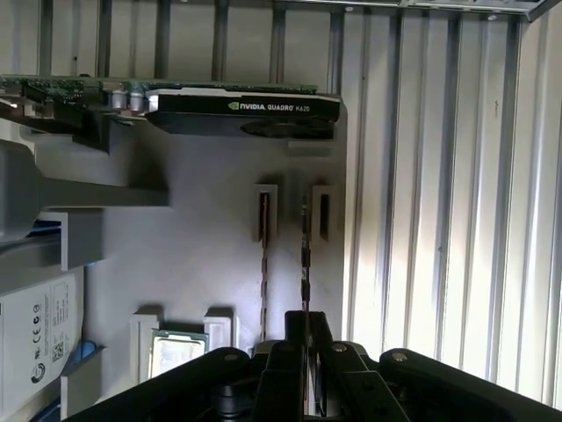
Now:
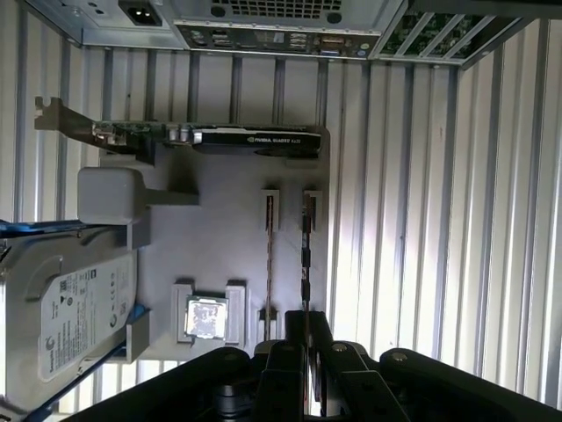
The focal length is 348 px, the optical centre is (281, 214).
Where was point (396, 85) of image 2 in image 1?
[435, 44]
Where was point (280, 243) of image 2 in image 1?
[279, 256]
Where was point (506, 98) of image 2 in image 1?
out of view
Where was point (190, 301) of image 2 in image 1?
[157, 338]
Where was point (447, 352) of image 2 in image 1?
hidden
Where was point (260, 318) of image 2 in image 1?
hidden
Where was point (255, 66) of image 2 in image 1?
[245, 18]
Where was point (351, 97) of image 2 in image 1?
[375, 60]
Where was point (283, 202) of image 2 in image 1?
[283, 203]
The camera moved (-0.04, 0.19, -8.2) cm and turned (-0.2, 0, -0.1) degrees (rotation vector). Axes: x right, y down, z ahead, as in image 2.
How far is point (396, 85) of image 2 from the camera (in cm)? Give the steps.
Match in image 1: (435, 44)
Lens distortion: small
With the camera's turn undone = (435, 44) rotated by (0.2, 0, 0.1) degrees = (436, 43)
Parallax in y = 43 - 85 = -42 px
Pixels from centre = 43 - 214 = -171 px
Depth = (focal length * move down - pixels from centre * move ahead) / parallax = (348 * 0.19 - (-171) * (-8.2)) / (-42) = (66.12 - 1402.2) / (-42) = -1336.08 / (-42) = 31.8 cm
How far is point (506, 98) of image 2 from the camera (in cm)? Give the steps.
Match in image 1: out of view, so can't triangulate
Depth ~ 31.3 cm
